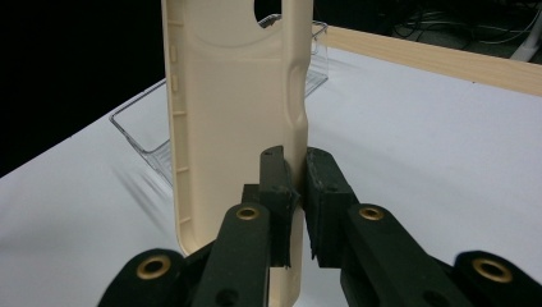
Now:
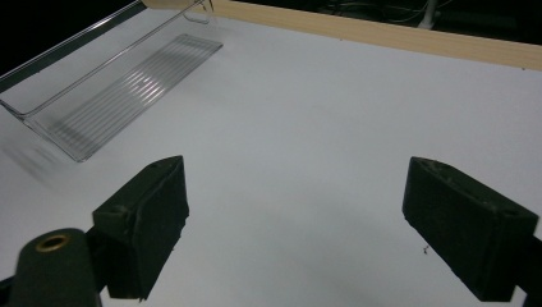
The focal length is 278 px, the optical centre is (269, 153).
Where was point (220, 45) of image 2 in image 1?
[325, 78]
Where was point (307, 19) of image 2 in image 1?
[420, 52]
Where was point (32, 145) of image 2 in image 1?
[138, 169]
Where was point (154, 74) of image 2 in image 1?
hidden
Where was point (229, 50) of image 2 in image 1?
[334, 83]
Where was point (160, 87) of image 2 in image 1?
hidden
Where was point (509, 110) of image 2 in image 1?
out of view
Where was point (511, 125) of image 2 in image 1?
out of view
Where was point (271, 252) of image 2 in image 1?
out of view
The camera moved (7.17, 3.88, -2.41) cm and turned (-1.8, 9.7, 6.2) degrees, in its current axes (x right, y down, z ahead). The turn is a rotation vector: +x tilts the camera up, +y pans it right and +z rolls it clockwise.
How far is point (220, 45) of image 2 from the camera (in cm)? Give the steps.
Same point in image 1: (325, 78)
Lens distortion: small
Corrected for the turn = (325, 78) rotated by (1.8, -9.7, -6.2) degrees = (269, 67)
Disparity in x = 269 − 220 = 49 px
Pixels from centre = 269 − 269 = 0 px
Depth = (focal length × move right − pixels from centre × move ahead) / disparity = (278 × 7.17 − 0 × (-2.41)) / 49 = (1993.26 − 0) / 49 = 1993.26 / 49 = 40.7 cm
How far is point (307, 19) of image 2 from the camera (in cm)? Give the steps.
Same point in image 1: (420, 52)
Lens distortion: small
Corrected for the turn = (420, 52) rotated by (1.8, -9.7, -6.2) degrees = (354, 37)
Disparity in x = 354 − 307 = 47 px
Pixels from centre = 354 − 269 = 85 px
Depth = (focal length × move right − pixels from centre × move ahead) / disparity = (278 × 7.17 − 85 × (-2.41)) / 47 = (1993.26 − (-204.85)) / 47 = 2198.11 / 47 = 46.8 cm
